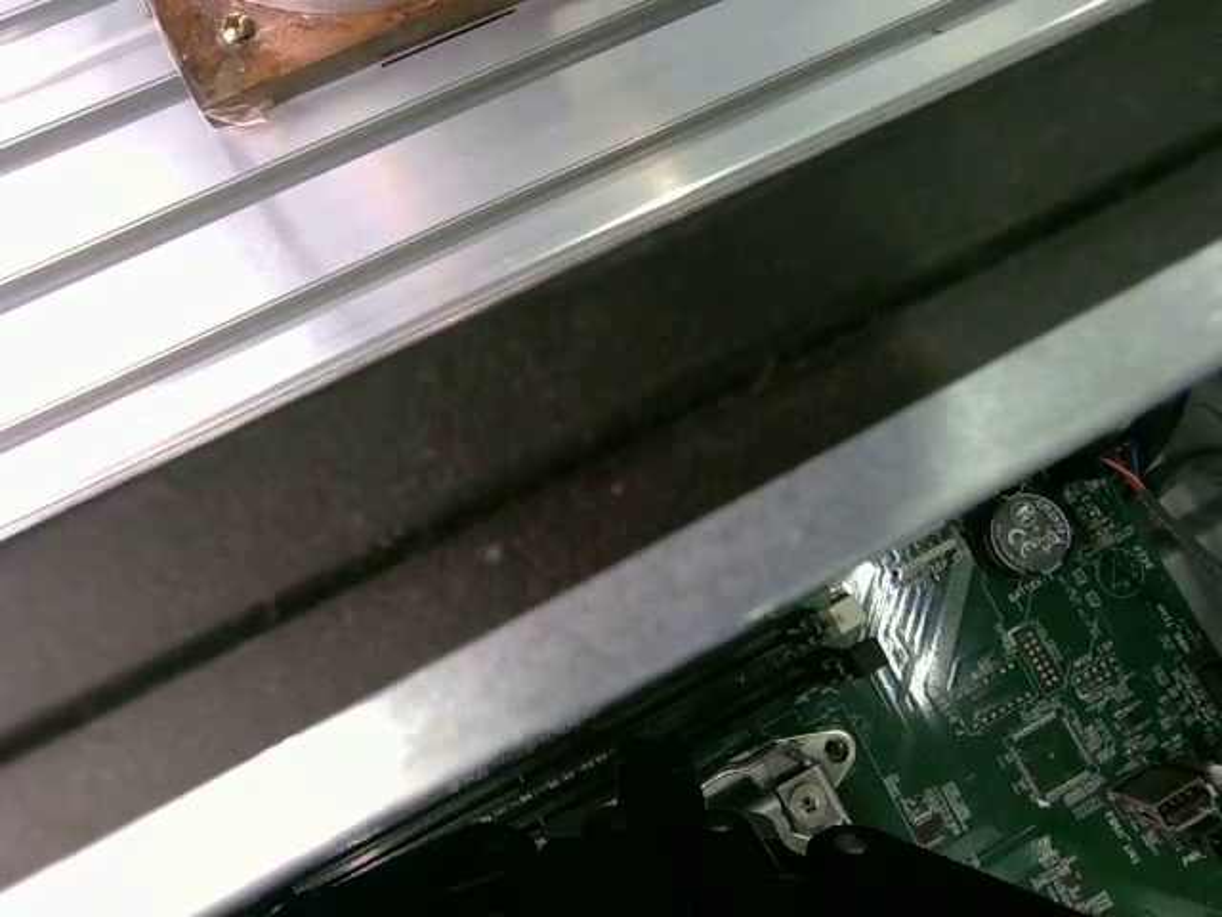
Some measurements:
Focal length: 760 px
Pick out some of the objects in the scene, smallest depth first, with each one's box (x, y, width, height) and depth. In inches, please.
1. silver metal bracket: [703, 730, 154, 124]; 6.6 in
2. green circuit board: [766, 481, 456, 436]; 7.0 in
3. copper block: [149, 0, 368, 126]; 8.3 in

